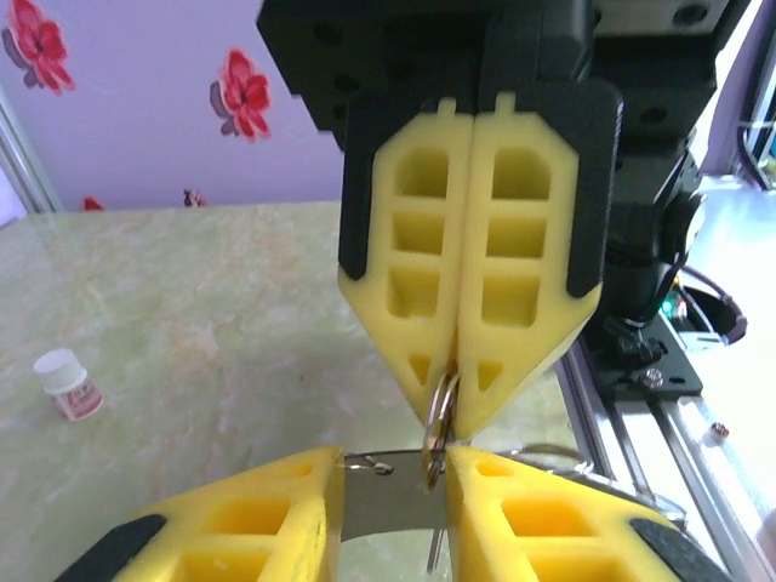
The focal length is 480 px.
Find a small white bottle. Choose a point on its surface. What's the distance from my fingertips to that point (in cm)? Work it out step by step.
Where the fingertips would meet: pixel (393, 439), depth ~ 9.5 cm
Small white bottle: pixel (68, 384), depth ~ 34.3 cm
Forward = object depth - fingertip depth = 34.3 - 9.5 = 24.8 cm
Right of the fingertips ~ -23.3 cm
Down from the fingertips ~ 3.9 cm
Distance = sqrt(forward**2 + right**2 + down**2) = sqrt(24.8**2 + (-23.3)**2 + 3.9**2) = 34.3 cm
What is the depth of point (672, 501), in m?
0.273
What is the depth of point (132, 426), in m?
0.351
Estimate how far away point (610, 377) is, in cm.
34.5
